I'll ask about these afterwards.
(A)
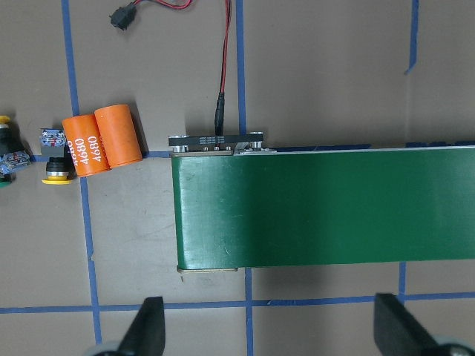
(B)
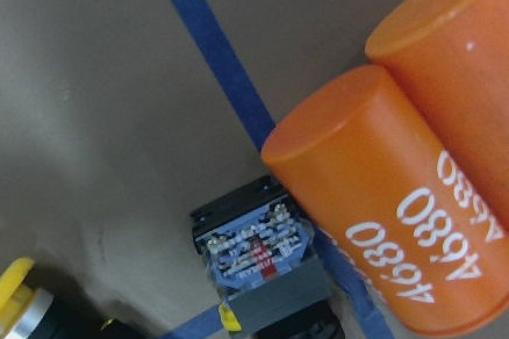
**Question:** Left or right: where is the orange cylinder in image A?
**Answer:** Left.

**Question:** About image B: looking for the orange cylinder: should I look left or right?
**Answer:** Right.

